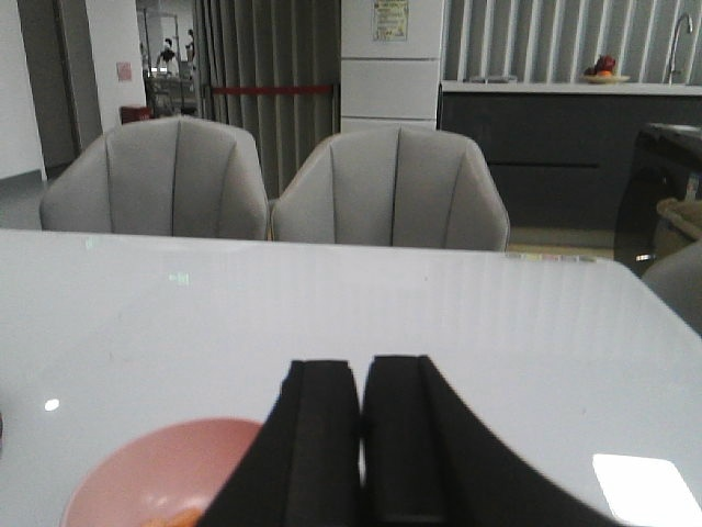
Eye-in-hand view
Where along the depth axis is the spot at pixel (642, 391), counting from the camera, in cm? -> 50.1 cm
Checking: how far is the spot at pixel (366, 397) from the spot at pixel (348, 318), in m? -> 0.532 m
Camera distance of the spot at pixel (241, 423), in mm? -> 367 mm
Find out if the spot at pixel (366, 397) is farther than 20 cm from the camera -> no
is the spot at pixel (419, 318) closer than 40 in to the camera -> yes
